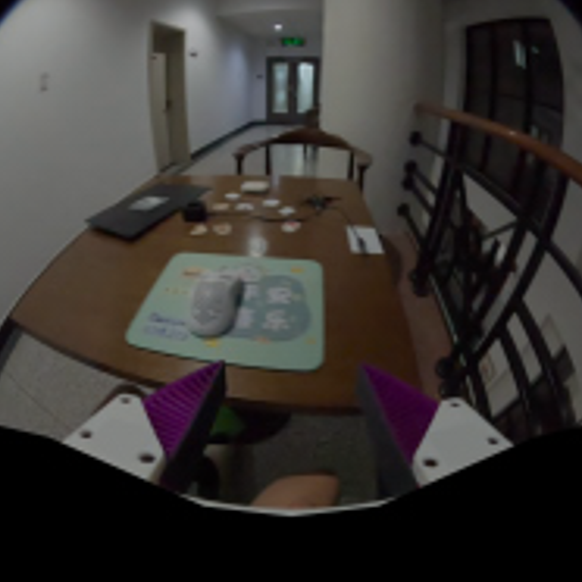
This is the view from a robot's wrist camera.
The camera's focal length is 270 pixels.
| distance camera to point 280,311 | 373 mm |
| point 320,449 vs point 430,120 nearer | point 320,449 |
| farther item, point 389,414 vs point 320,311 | point 320,311 |
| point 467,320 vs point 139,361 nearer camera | point 139,361 |
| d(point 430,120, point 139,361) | 1823 mm |
